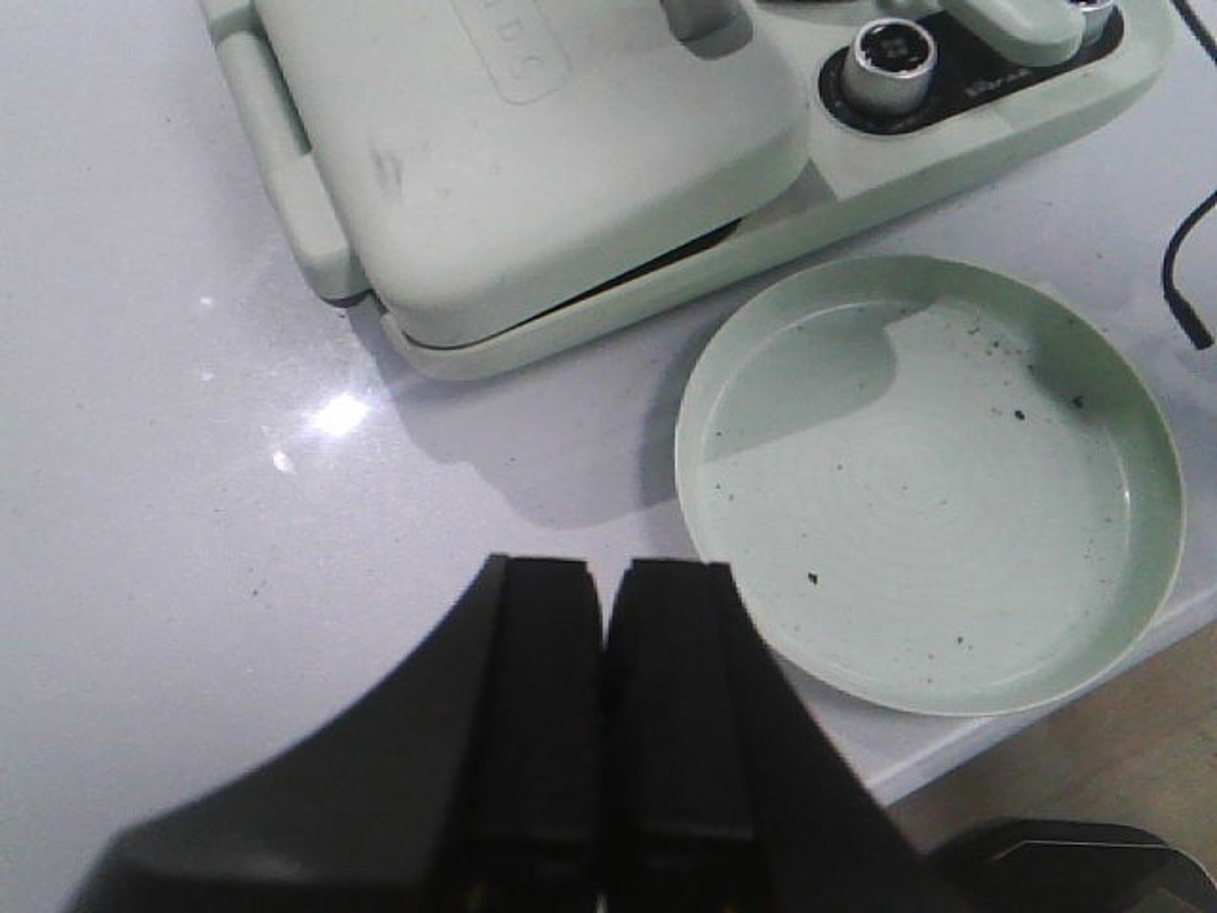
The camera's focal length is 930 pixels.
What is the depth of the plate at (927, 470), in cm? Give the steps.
True size ≈ 18.4 cm
Edges: (677, 485), (1181, 485)
Apparent size = 1181 - 677 = 504 px
Distance = focal length * true size / apparent size = 930 * 18.4 / 504 = 34.0 cm
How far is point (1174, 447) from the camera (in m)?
0.349
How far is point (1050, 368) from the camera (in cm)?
38.3
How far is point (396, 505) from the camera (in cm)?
37.1
